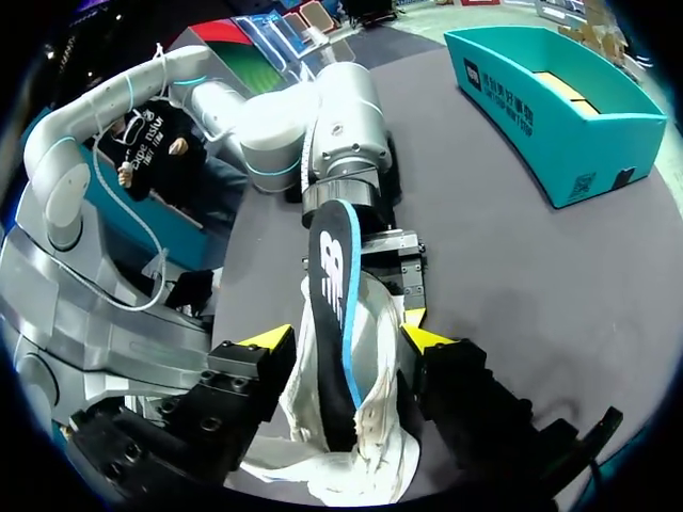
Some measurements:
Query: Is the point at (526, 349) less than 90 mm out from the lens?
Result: no
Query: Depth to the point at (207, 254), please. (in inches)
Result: 93 in, roughly.
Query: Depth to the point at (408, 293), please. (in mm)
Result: Somewhere near 209 mm.
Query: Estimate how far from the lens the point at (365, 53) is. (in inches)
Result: That's 130 in.
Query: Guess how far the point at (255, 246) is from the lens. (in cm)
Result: I'd say 43 cm.
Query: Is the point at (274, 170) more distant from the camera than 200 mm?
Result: yes
